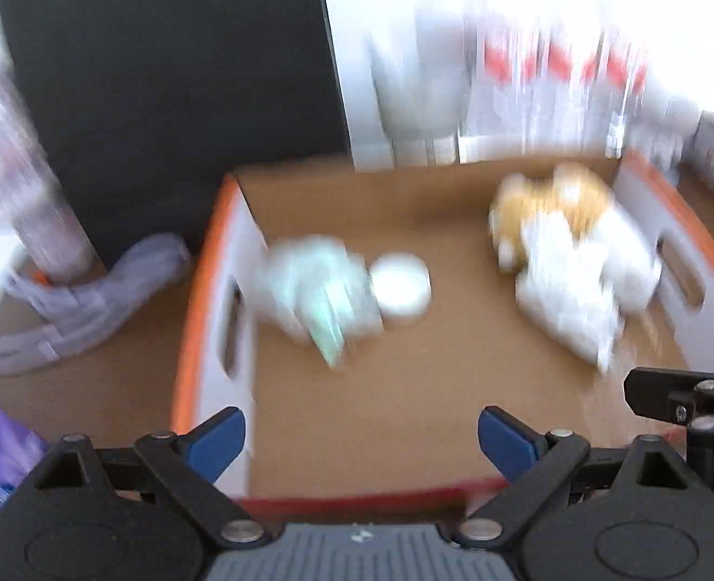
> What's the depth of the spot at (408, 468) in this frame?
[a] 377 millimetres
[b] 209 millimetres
b
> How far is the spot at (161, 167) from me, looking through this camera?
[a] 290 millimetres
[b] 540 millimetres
a
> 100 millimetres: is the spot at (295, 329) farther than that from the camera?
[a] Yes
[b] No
a
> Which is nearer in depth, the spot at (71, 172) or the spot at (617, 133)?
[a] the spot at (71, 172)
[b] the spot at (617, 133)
a
